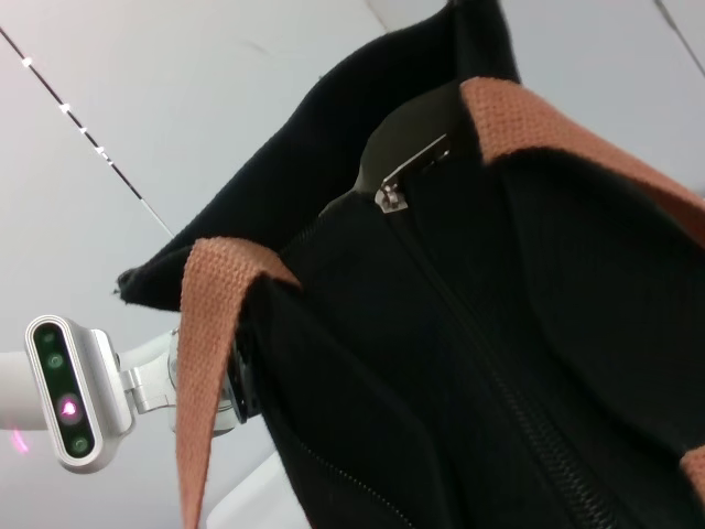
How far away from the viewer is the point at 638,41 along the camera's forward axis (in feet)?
2.007

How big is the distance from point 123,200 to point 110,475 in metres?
0.337

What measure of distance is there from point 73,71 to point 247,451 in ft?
1.694

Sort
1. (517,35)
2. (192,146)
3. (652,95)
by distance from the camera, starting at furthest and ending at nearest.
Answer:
(192,146) → (517,35) → (652,95)

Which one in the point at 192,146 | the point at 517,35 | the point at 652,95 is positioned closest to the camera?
the point at 652,95

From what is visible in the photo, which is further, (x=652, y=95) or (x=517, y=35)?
(x=517, y=35)

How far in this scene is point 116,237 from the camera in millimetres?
820

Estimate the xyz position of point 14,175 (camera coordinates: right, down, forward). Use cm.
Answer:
(-40.4, -10.6, 78.8)

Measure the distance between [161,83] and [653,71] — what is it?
1.841 feet

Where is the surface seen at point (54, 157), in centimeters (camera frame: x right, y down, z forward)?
(-36.3, -13.0, 80.0)

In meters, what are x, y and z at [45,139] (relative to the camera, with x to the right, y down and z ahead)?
(-0.372, -0.150, 0.797)

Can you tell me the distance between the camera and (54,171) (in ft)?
2.626

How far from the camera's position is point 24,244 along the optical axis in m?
0.791

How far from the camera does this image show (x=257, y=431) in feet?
2.861

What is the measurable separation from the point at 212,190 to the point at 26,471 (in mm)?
400

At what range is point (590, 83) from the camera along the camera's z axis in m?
0.691

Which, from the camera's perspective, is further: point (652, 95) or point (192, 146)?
point (192, 146)

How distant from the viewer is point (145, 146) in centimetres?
82.9

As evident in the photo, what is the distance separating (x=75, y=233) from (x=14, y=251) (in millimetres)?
69

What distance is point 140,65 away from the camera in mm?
827

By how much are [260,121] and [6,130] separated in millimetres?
297

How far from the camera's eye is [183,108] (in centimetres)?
84.2
